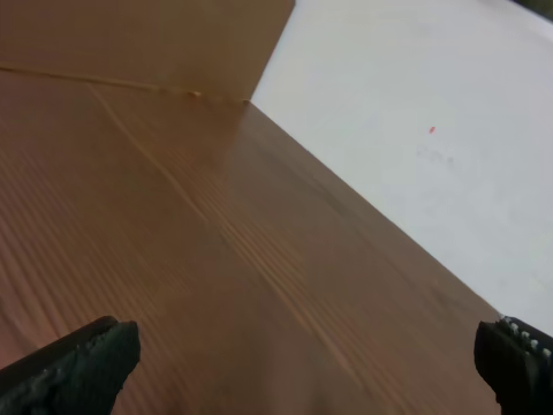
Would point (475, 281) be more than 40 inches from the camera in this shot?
No.
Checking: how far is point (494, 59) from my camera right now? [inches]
20.4
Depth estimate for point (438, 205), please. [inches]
23.6
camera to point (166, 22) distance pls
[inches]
22.1
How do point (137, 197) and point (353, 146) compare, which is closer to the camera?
point (137, 197)
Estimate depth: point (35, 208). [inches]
12.8
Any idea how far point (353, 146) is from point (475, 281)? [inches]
12.2
